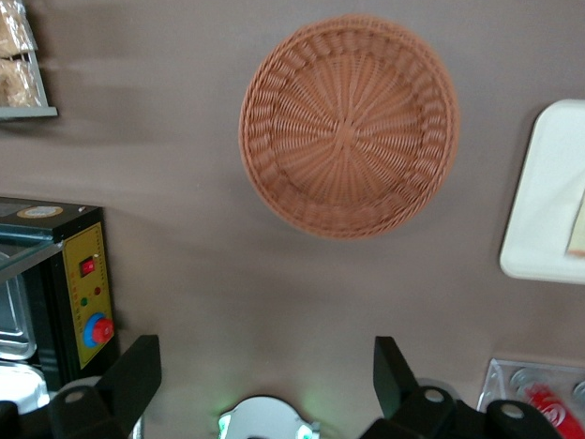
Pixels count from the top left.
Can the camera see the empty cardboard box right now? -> No
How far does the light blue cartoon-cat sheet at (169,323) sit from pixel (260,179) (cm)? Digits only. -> Not in frame
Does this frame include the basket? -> Yes
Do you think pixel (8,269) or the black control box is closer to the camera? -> pixel (8,269)
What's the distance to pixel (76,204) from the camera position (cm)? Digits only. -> 61.5
